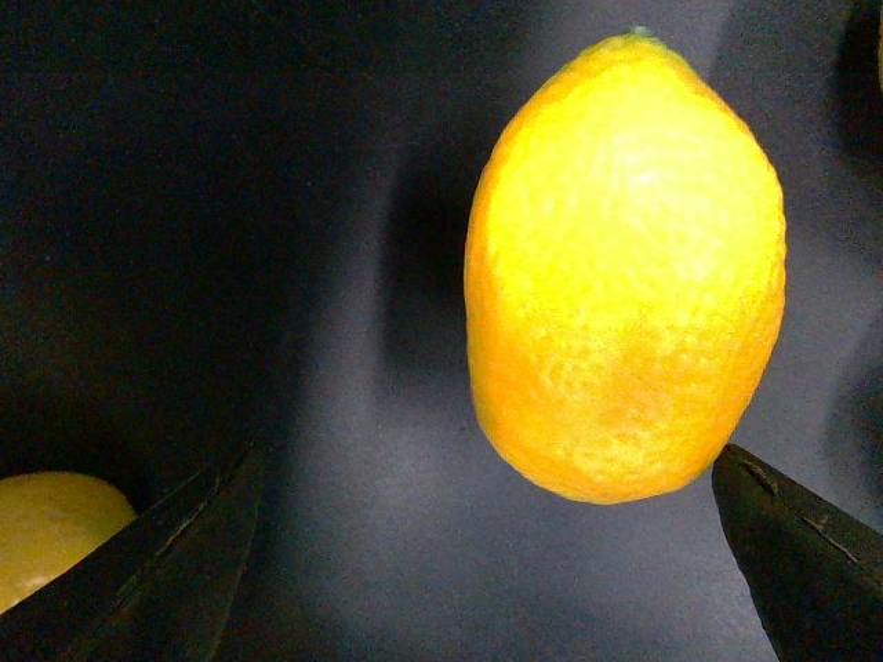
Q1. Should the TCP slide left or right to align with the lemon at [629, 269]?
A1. right

